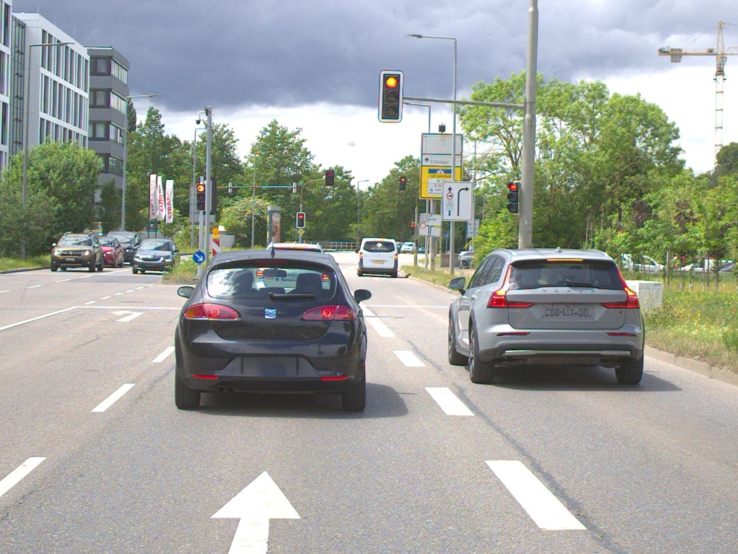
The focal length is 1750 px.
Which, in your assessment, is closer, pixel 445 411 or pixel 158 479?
pixel 158 479

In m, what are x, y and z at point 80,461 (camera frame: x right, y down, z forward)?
(-2.00, 1.27, 12.10)

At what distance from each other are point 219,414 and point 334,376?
46.2 inches

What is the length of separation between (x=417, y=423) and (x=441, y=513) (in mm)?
4899

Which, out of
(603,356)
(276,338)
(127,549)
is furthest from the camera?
(603,356)

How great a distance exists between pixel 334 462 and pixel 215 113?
53039mm

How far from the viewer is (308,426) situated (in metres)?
14.6

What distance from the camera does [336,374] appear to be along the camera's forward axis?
14838 millimetres

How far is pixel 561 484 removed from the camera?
36.9ft

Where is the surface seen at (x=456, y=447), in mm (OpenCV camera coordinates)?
(667, 1285, 13297)

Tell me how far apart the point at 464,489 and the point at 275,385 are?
4.02 metres

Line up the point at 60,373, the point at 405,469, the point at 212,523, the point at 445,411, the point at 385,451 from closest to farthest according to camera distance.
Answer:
the point at 212,523 < the point at 405,469 < the point at 385,451 < the point at 445,411 < the point at 60,373

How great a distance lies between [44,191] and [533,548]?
7266cm

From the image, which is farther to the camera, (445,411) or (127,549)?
(445,411)

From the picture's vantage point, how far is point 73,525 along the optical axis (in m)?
9.39

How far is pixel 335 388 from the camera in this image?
48.3ft

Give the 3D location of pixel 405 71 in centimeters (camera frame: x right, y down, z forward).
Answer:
(99, -550, 4720)

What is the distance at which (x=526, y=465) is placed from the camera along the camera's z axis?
12139mm

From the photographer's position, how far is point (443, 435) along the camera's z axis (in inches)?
554

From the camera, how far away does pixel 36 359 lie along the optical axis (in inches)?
855

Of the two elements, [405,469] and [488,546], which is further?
[405,469]

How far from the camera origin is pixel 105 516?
382 inches

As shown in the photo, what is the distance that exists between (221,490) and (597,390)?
27.3 feet
